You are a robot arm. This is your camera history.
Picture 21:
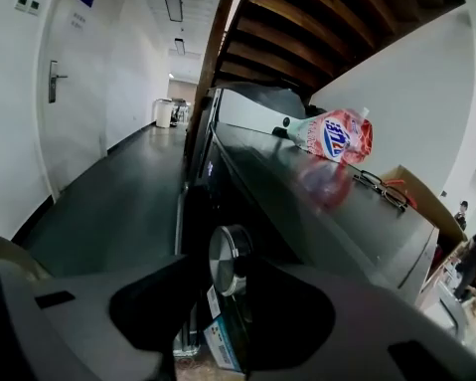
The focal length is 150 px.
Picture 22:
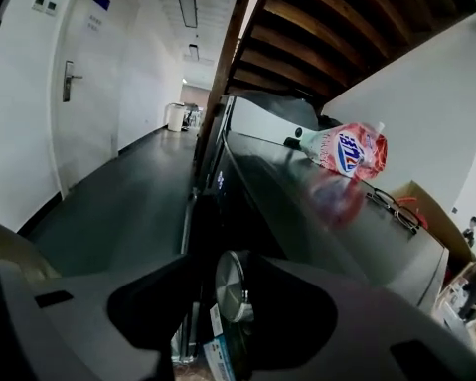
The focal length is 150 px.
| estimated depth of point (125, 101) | 157.8cm |
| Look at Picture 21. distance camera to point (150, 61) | 234.3cm |
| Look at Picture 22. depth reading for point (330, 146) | 42.4cm |
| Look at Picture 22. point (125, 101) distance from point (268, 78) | 197.2cm |
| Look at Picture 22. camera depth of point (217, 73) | 140.8cm |
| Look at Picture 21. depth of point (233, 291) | 11.2cm |
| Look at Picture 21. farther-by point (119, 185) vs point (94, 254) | 61.7cm |
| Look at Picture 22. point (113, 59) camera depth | 96.2cm |
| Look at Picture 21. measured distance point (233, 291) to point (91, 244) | 112.9cm |
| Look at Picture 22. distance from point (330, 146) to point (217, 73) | 162.3cm |
